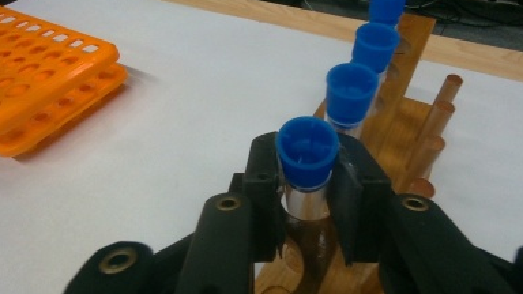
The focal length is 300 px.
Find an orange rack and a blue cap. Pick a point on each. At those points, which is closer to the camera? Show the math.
Orange rack: pixel (53, 71), depth ≈ 24.8 cm
Blue cap: pixel (305, 140), depth ≈ 8.4 cm
Depths: 8.4 < 24.8
Closer to the camera: blue cap
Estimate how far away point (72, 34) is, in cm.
28.7
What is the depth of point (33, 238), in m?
0.198
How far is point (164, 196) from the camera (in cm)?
21.6
